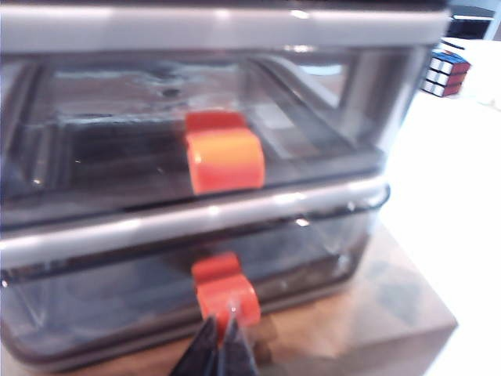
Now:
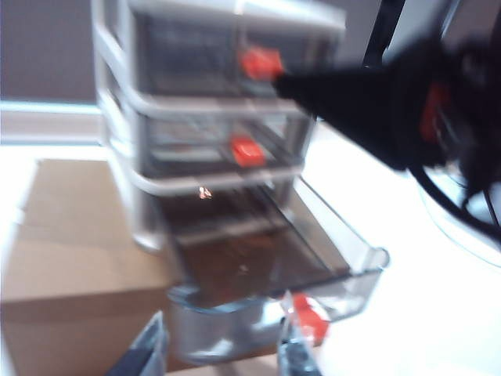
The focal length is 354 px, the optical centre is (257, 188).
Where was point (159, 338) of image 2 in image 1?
on the gripper
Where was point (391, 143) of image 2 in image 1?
moved
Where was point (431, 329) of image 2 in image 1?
out of view
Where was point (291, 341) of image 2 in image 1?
on the gripper
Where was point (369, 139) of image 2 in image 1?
moved
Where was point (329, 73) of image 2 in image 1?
moved
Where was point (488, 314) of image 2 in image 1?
out of view
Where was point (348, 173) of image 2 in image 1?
[397, 139]
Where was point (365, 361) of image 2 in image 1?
out of view
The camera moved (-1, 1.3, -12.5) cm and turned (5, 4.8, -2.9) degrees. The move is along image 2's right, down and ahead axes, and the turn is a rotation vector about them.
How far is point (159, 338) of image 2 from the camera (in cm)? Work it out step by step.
Match in image 1: it moves with the camera, so can't triangulate
Estimated depth ~ 9.0 cm
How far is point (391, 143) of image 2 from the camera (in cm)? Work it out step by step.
Match in image 1: it moved, so can't triangulate
Estimated depth ~ 17.7 cm
